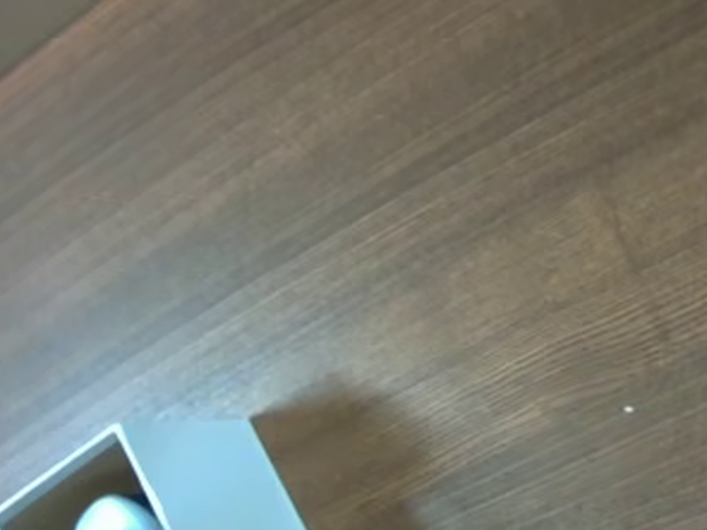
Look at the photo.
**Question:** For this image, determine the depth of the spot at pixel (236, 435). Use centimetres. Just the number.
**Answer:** 44.2

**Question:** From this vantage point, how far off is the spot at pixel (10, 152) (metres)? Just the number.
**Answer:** 0.582

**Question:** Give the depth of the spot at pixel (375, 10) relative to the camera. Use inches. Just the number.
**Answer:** 18.6

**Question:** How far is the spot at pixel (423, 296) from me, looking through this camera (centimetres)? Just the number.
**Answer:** 42.9

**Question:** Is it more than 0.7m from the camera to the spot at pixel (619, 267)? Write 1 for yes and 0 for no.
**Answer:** 0

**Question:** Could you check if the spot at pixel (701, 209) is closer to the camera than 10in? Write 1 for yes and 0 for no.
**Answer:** 0

